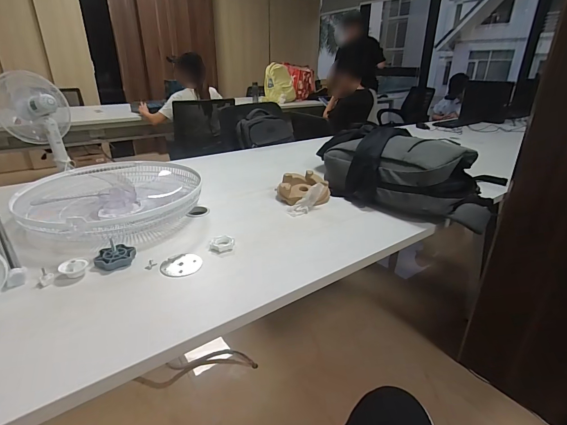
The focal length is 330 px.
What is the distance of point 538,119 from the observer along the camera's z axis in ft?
3.15

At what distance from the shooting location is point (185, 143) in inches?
98.33

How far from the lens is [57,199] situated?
2.888ft

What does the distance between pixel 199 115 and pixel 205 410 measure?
2.00m

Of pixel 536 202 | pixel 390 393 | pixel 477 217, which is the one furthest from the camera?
pixel 536 202

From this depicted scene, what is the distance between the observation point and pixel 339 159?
1051 millimetres

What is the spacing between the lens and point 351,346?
1418 millimetres

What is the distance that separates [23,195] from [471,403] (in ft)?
5.29

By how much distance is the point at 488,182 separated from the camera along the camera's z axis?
114.7 centimetres

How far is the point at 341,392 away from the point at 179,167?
1.04m

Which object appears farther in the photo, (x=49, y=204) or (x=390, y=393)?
(x=49, y=204)

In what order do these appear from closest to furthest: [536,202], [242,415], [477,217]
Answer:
[477,217], [536,202], [242,415]

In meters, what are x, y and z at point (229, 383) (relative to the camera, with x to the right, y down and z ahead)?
(-0.213, 0.678, 1.307)

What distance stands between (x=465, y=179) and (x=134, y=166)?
101.7 cm

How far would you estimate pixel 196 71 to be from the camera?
7.999ft

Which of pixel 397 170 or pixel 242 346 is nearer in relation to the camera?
pixel 397 170

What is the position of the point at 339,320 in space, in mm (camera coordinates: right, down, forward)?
(254, 489, 1490)

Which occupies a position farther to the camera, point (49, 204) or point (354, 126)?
point (354, 126)

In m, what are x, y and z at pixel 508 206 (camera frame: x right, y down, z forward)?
(0.847, -0.024, 1.223)

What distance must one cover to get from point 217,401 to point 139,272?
2.729ft

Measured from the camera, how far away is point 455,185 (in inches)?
33.88

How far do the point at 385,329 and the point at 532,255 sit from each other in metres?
0.65

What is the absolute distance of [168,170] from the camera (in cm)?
107.4
